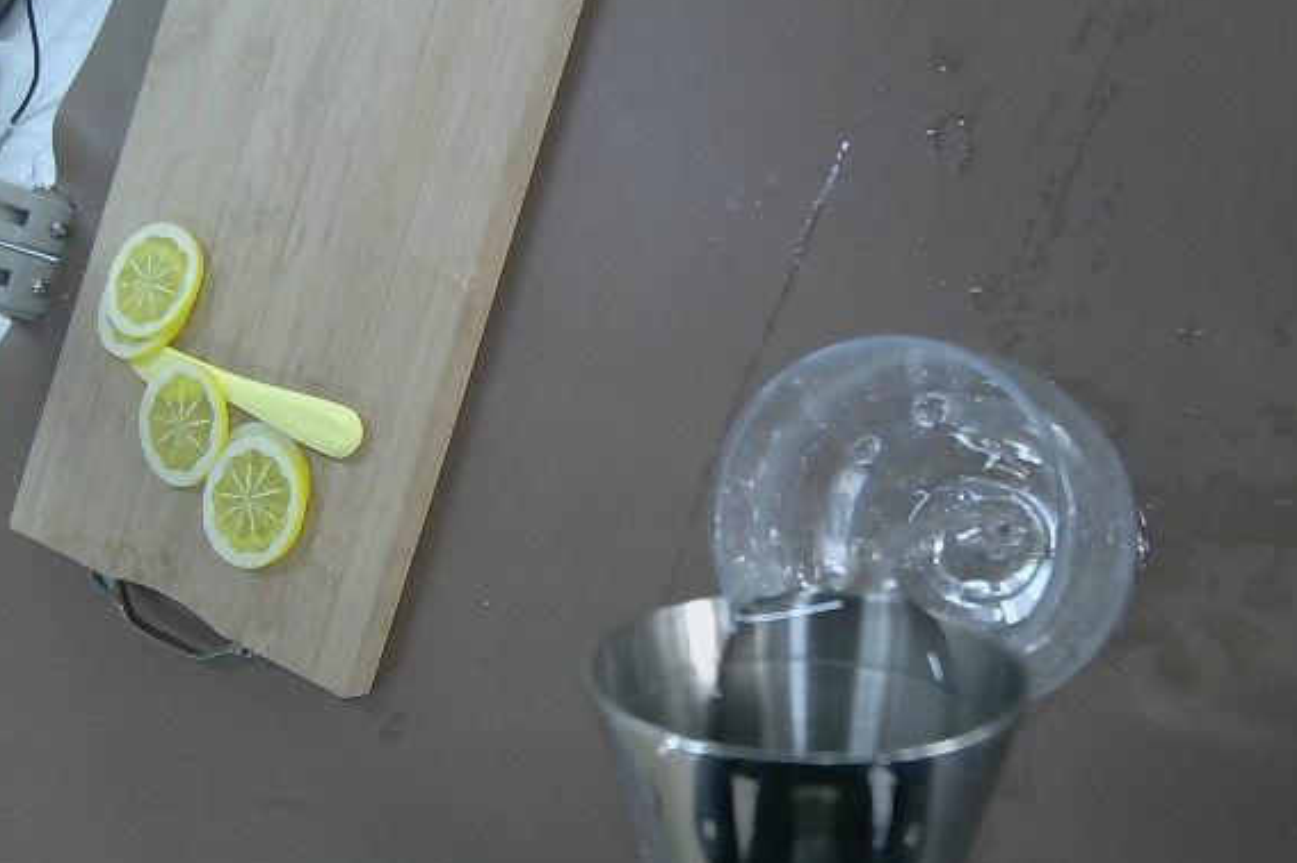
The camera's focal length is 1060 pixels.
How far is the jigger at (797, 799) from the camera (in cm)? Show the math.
True size ≈ 5.1 cm
Endpoints: (629, 799), (985, 799)
Apparent size = 985 − 629 = 356 px
Distance = focal length × true size / apparent size = 1060 × 5.1 / 356 = 15.2 cm
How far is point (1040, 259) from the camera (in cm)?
36.4
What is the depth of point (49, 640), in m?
0.546
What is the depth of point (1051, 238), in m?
0.364
